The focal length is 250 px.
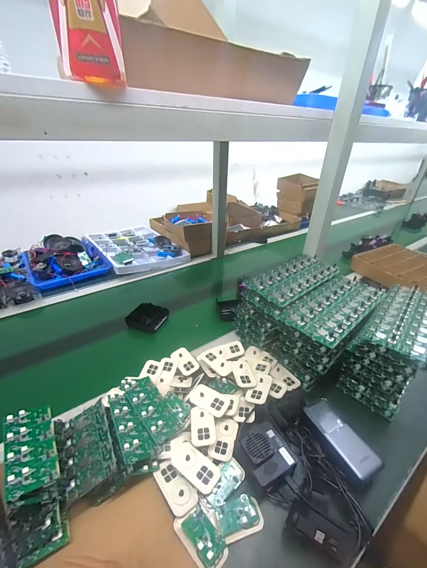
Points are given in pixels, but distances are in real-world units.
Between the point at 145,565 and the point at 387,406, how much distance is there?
468 mm

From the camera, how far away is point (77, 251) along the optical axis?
0.962m

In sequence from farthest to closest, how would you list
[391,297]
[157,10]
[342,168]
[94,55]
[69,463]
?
1. [342,168]
2. [391,297]
3. [157,10]
4. [69,463]
5. [94,55]

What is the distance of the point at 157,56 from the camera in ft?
1.253

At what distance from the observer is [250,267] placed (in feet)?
3.988

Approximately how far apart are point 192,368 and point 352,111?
0.631 meters

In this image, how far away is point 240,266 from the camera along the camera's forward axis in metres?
1.204

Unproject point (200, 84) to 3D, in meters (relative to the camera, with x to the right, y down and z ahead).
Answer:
(-0.019, -0.327, 0.440)

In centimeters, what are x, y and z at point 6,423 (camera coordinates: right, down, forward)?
(-29.6, 20.2, 36.3)

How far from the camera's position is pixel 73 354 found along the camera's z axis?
64.3cm

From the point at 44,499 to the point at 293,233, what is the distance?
4.116 feet

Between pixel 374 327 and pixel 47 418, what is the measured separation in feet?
1.864

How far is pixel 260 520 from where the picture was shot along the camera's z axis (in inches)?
13.20

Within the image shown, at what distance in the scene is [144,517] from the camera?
0.337 m

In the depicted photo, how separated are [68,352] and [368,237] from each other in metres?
1.411

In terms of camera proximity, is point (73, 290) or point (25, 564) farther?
point (73, 290)

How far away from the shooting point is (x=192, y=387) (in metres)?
0.491

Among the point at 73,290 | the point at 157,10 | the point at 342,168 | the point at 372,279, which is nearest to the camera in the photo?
the point at 157,10

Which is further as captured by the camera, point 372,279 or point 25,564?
point 372,279

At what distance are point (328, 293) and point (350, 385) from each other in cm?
19.9

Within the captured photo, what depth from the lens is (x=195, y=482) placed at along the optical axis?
1.178 feet

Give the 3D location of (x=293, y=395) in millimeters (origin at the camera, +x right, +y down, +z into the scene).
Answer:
(162, 224, 489)
